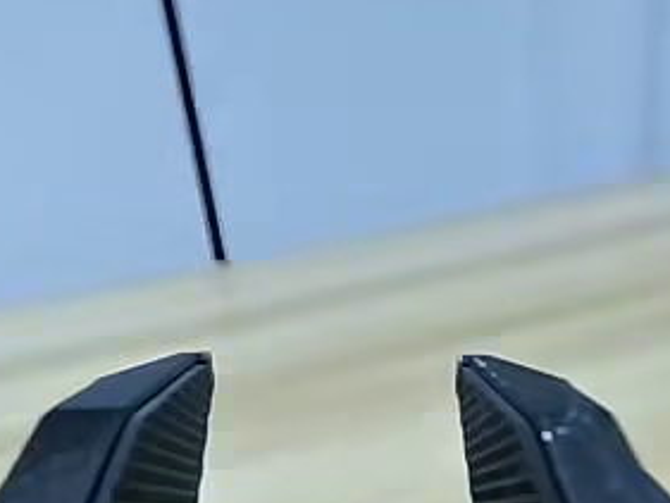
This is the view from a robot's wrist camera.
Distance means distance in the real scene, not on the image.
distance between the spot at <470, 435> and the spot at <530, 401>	1.8 cm.
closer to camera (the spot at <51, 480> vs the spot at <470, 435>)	The spot at <51, 480>.
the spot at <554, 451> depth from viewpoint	6.5 cm.
